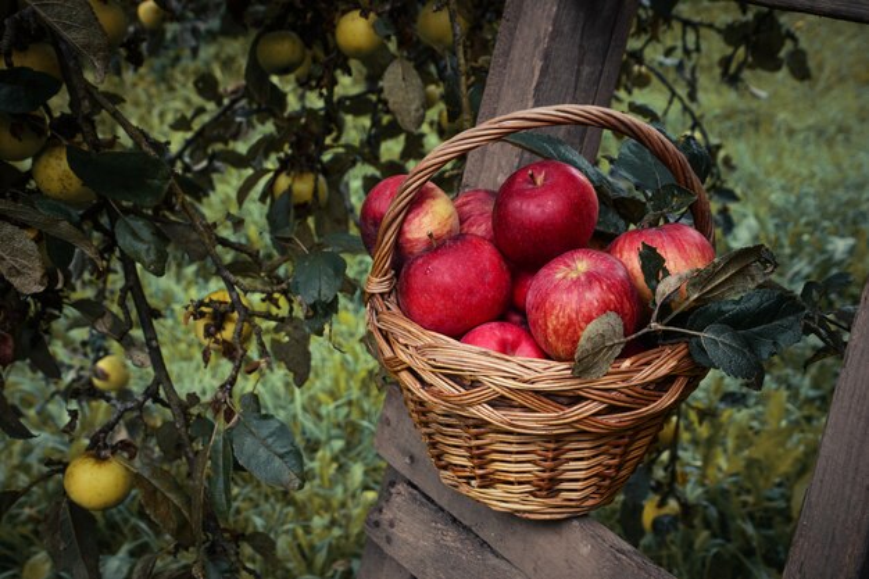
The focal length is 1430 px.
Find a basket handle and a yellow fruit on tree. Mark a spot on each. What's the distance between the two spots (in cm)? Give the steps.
Basket handle: at (524, 124), depth ≈ 99.4 cm
Yellow fruit on tree: at (97, 482), depth ≈ 115.5 cm
Gap across the image ≈ 43.1 cm
Depth gap = 115.5 − 99.4 = 16.1 cm
Distance = √(gap across the image² + depth gap²) = √(43.1² + 16.1²) = 46.0 cm
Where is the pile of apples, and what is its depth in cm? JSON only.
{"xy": [521, 260], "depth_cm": 105.8}
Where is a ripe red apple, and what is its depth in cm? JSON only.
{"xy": [578, 299], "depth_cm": 95.8}
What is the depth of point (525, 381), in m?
0.937
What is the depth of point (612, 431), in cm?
96.0
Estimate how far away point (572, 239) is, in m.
1.045
